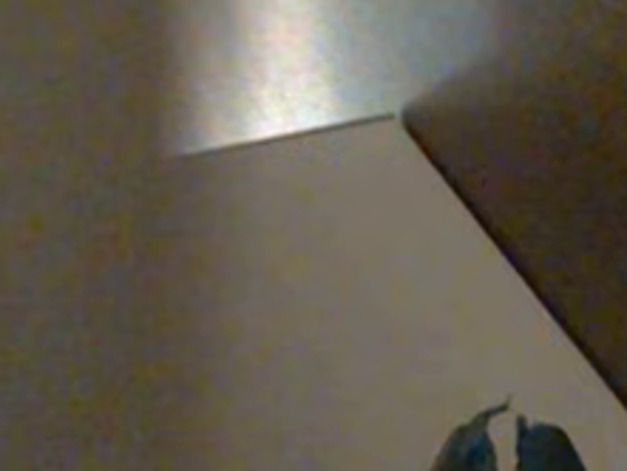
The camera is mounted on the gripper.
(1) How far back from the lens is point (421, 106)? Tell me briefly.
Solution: The camera is 24.5 centimetres from point (421, 106).
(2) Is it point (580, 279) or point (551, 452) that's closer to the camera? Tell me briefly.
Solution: Pretty sure it's point (551, 452).
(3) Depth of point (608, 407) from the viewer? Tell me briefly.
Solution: About 17.1 centimetres.
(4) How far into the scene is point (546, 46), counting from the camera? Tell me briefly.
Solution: Roughly 17.0 centimetres.
